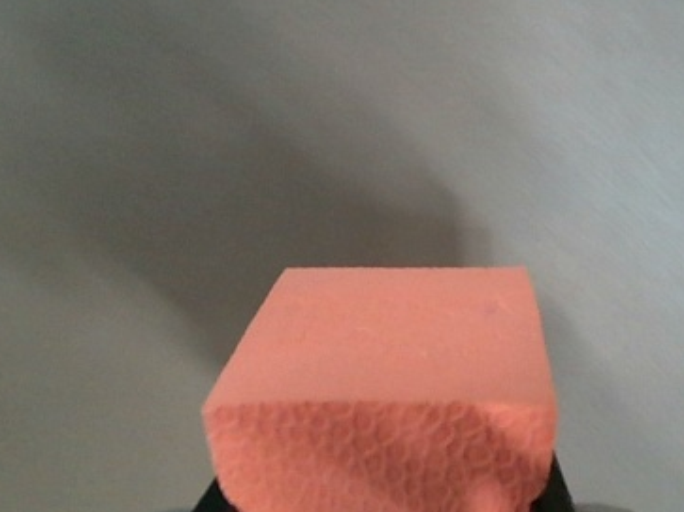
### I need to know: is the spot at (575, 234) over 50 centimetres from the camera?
no

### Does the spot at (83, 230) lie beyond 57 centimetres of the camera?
no

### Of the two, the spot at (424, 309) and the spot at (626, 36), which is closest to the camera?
spot at (424, 309)

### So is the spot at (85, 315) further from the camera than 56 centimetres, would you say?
no

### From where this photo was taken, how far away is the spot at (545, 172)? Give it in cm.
20.0

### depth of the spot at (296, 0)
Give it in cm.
19.9

